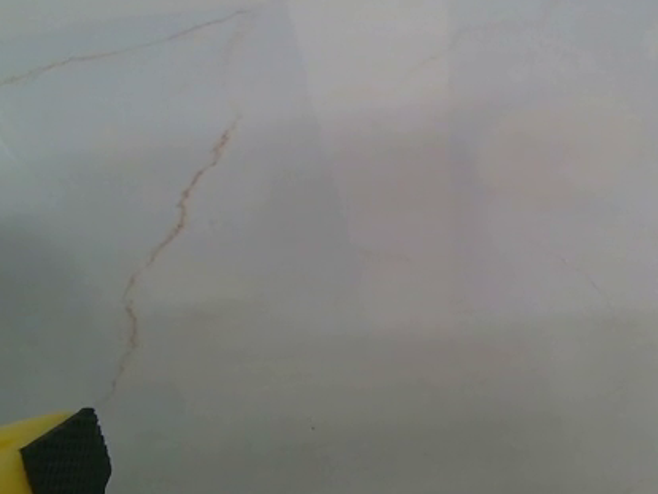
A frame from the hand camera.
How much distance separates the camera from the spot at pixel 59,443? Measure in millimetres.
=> About 90 millimetres.
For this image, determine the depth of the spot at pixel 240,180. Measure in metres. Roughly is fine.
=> I'd say 0.21 metres.
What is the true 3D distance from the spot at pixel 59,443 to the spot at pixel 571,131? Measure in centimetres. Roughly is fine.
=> The distance is about 17 centimetres.
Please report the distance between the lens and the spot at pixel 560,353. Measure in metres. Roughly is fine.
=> Roughly 0.16 metres.
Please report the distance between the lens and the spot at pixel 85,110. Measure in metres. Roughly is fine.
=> About 0.24 metres.
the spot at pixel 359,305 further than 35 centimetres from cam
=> nope
